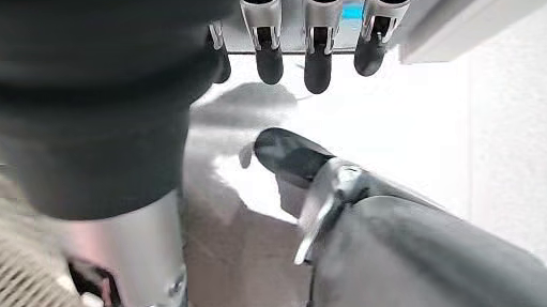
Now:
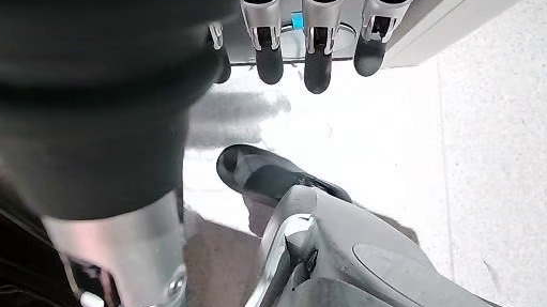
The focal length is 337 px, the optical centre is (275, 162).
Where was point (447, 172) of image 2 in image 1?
[472, 166]
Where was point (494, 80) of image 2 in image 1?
[524, 79]
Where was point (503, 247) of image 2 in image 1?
[523, 242]
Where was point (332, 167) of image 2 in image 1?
[359, 155]
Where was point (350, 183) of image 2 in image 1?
[376, 171]
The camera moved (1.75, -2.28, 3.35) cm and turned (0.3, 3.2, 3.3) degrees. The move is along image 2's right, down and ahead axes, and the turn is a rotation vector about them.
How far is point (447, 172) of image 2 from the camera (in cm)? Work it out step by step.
In image 1: (472, 166)
Lens distortion: small
Without the rotation = (472, 166) rotated by (-0.3, -3.2, -3.3) degrees = (447, 157)
Shift in y = 157 - 172 = -15 px
Pixels from centre = 157 - 162 = -5 px
Depth = (focal length * move down - pixels from centre * move ahead) / shift = (337 * (-2.28) - (-5) * 3.35) / (-15) = (-768.36 - (-16.75)) / (-15) = -751.61 / (-15) = 50.1 cm
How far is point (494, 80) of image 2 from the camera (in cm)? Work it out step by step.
In image 1: (524, 79)
Lens distortion: small
Without the rotation = (524, 79) rotated by (-0.3, -3.2, -3.3) degrees = (491, 71)
Shift in y = 71 - 80 = -9 px, too small to triangulate
Depth ~ 51.1 cm
